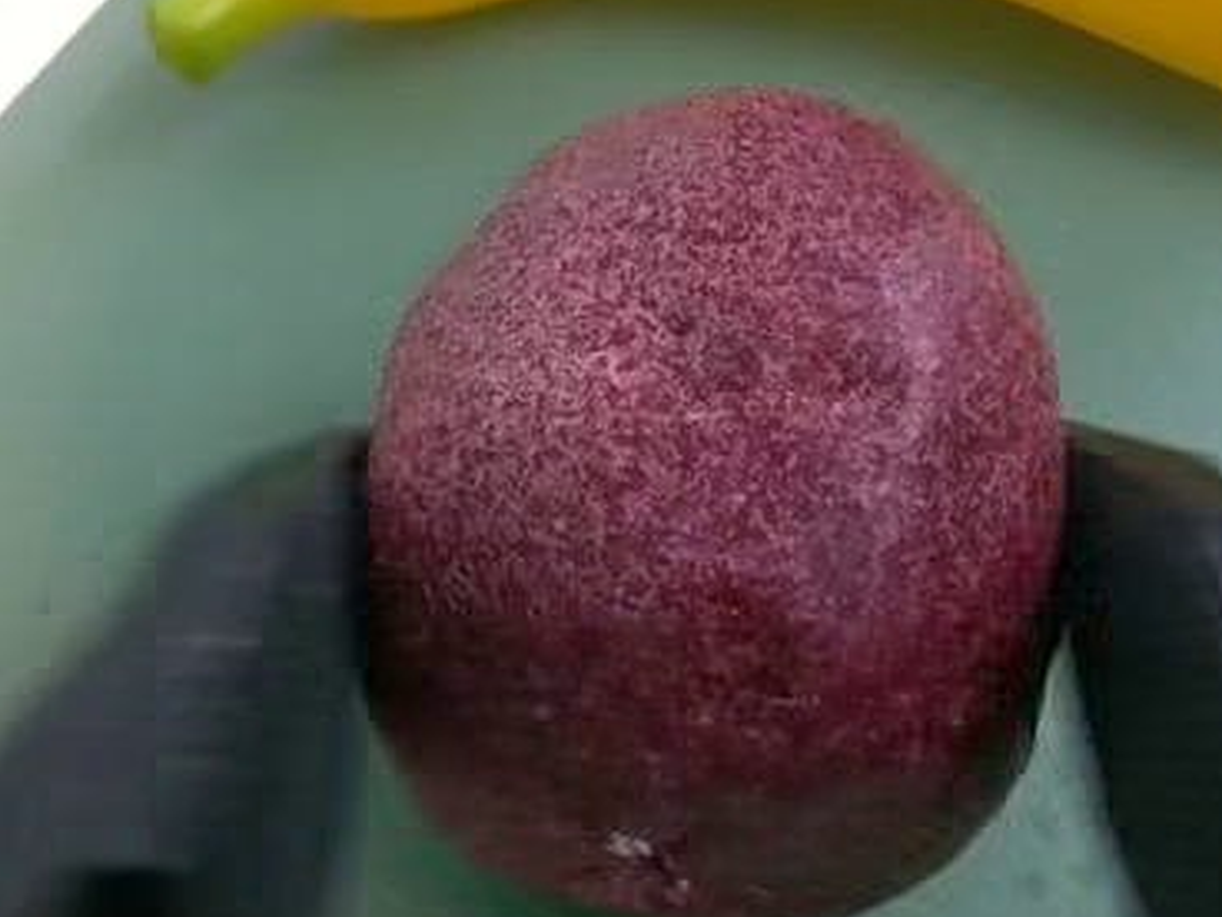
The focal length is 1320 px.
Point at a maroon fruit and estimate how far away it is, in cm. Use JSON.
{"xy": [715, 500], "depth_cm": 8.2}
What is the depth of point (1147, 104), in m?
0.167
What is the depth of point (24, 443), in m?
0.143
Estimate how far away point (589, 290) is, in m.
0.091
